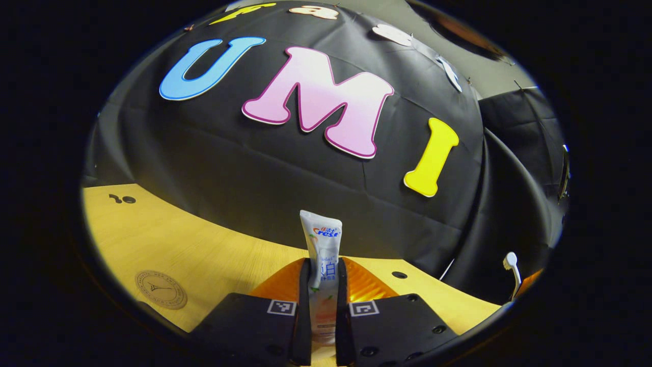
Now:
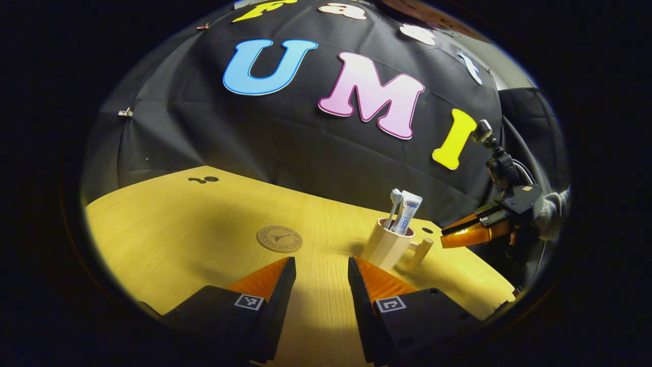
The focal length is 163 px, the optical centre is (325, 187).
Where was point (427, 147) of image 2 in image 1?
[397, 169]
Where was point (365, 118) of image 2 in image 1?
[307, 127]
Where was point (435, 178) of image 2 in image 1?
[407, 210]
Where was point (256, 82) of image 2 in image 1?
[185, 84]
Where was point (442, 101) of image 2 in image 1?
[416, 108]
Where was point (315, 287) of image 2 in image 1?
out of view
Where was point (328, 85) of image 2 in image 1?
[261, 84]
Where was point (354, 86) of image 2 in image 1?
[296, 84]
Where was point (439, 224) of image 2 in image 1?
[415, 263]
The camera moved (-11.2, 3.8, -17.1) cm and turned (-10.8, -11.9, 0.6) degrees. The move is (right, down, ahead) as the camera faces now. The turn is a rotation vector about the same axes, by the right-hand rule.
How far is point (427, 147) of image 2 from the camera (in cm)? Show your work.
In image 1: (397, 169)
Lens distortion: too large to triangulate
Depth: about 55.3 cm
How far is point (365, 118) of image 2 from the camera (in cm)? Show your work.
In image 1: (307, 127)
Lens distortion: too large to triangulate
Depth: about 50.5 cm
